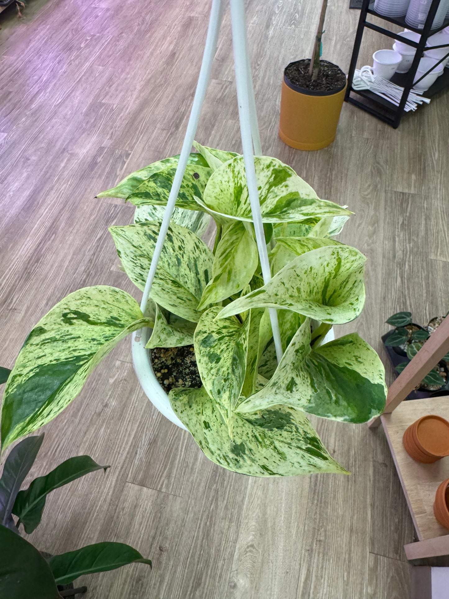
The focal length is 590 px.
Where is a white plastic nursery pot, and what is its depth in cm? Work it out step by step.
Position in the image: (151, 377)
Endpoints: (138, 377), (334, 337)
Size in the image = sqrt((334 - 138)^2 + (377 - 337)^2) = 200 px
Real size ≈ 15.3 cm
Depth = focal length * real size / size in the image = 590 * 15.3 / 200 = 45.1 cm
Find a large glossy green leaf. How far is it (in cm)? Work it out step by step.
Position in the image: (254, 437)
Endpoints: (173, 410), (343, 468)
Size in the image = sqrt((343 - 173)^2 + (468 - 410)^2) = 180 px
Real size ≈ 12.7 cm
Depth = focal length * real size / size in the image = 590 * 12.7 / 180 = 41.6 cm
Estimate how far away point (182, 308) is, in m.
0.451
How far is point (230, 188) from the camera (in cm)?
41.8
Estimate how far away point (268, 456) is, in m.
0.409
